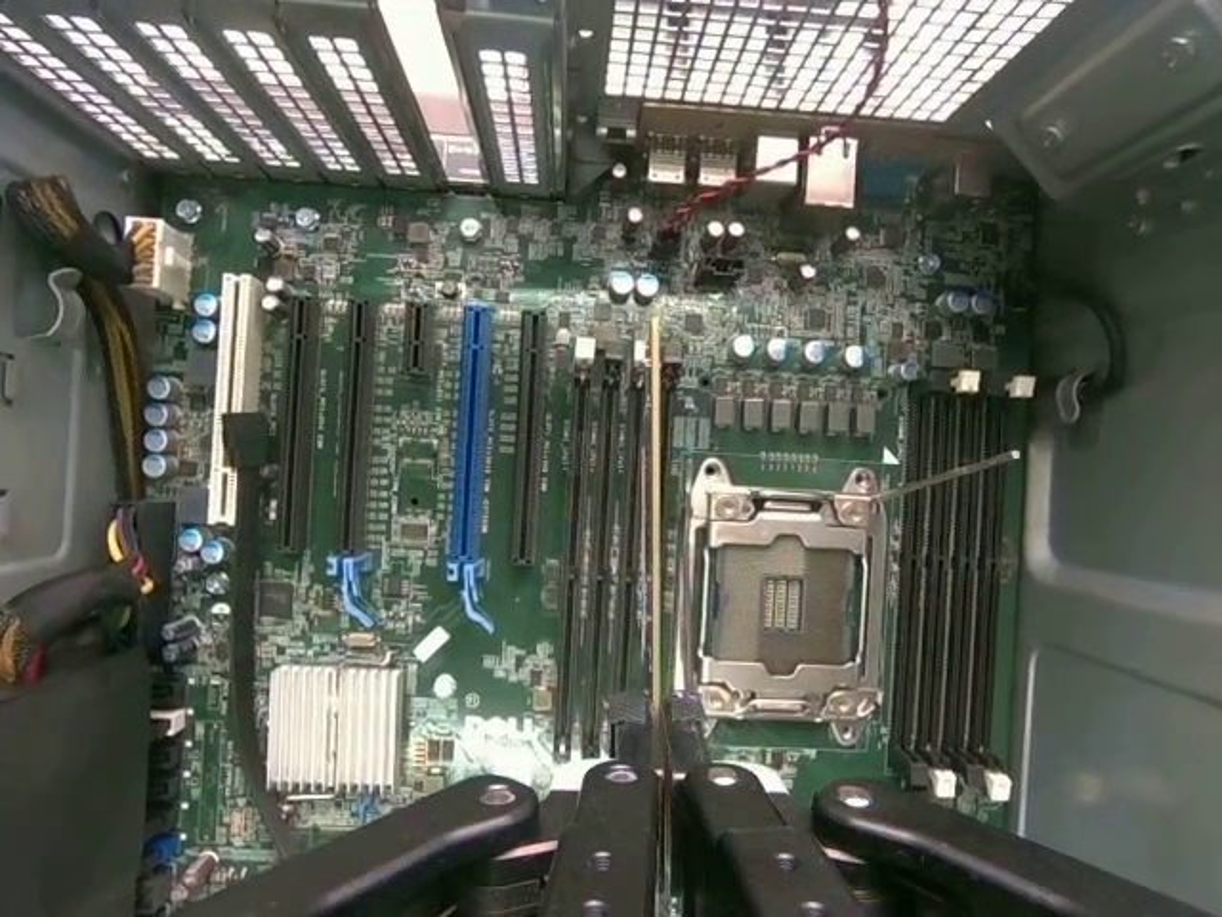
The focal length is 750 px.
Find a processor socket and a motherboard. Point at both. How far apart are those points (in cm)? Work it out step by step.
Processor socket: pixel (783, 591), depth ~ 27.6 cm
Motherboard: pixel (447, 358), depth ~ 27.3 cm
Gap across the image ~ 14.9 cm
Depth gap = 27.6 - 27.3 = 0.3 cm
Total distance = sqrt(gap across the image**2 + depth gap**2) = sqrt(14.9**2 + 0.3**2) = 14.9 cm
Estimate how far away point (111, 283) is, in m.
0.224
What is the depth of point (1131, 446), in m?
0.239
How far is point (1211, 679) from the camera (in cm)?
20.2
